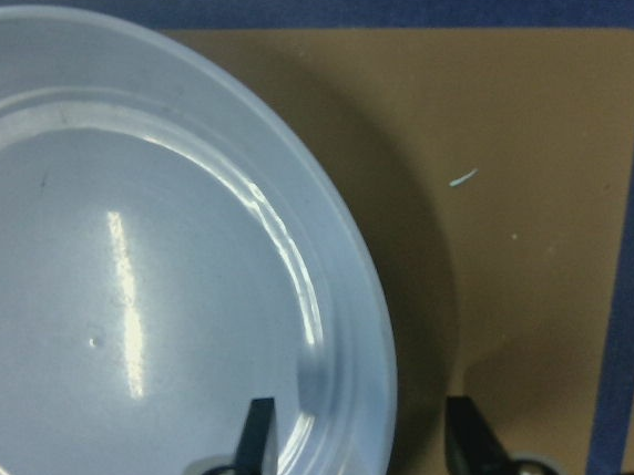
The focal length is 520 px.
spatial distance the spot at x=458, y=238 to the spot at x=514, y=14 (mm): 61
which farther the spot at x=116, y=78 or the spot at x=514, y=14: spot at x=116, y=78
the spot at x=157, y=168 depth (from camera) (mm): 165
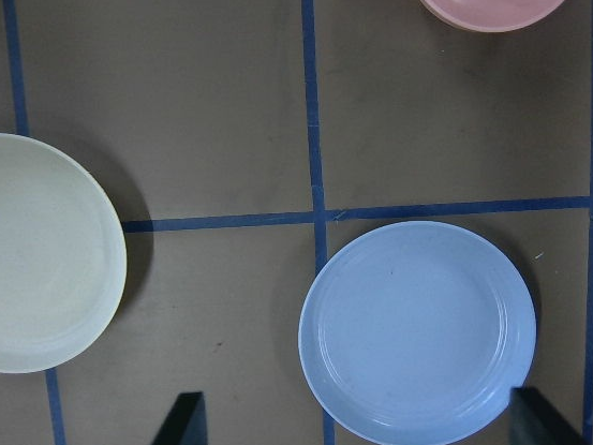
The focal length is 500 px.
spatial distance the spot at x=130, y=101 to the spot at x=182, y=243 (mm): 128
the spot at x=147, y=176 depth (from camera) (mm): 432
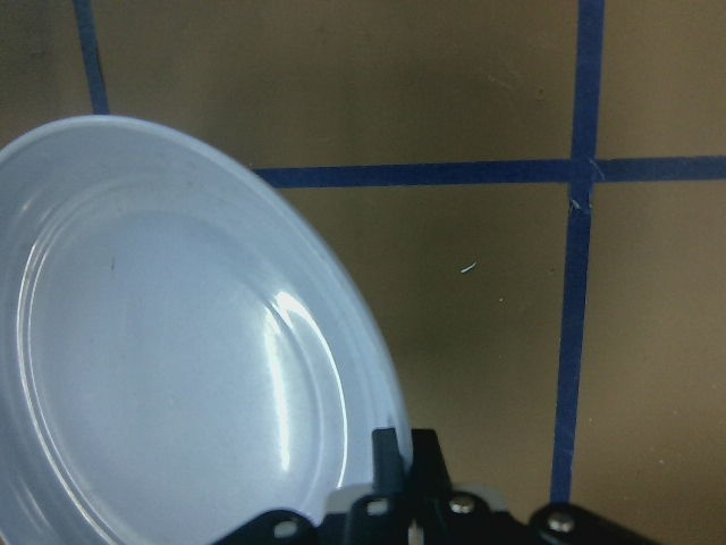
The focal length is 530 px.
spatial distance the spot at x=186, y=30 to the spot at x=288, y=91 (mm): 59
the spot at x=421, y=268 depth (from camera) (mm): 258
